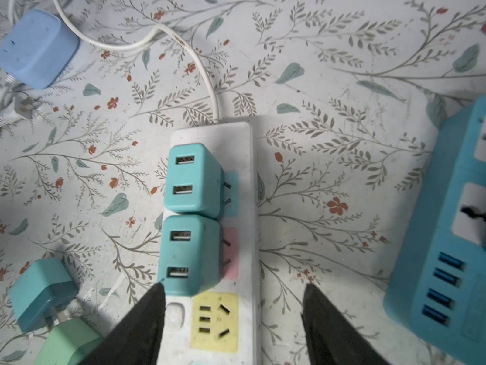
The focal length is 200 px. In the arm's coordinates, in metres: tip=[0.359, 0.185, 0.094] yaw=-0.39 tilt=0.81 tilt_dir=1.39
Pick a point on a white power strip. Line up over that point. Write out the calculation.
White power strip: pixel (227, 140)
Spot straight below the gripper: (248, 279)
Gap right in the image ≈ -0.014 m
Gap up in the image ≈ 0.102 m
Image right, in the arm's axes = (cos(yaw), sin(yaw)) = (cos(-0.39), sin(-0.39)) = (0.925, -0.380)
Image up, in the arm's axes = (-sin(yaw), cos(yaw)) = (0.380, 0.925)
Move = gap right * image right + gap up * image up = -0.014 * (0.925, -0.380) + 0.102 * (0.380, 0.925) = (0.026, 0.100) m
Target = tip + move = (0.359, 0.185) + (0.026, 0.100) = (0.385, 0.285) m
Length of the move = sqrt(0.026^2 + 0.100^2) = 0.103 m
Lined up already (within 0.02 m)? 0.103 >= 0.02, so no
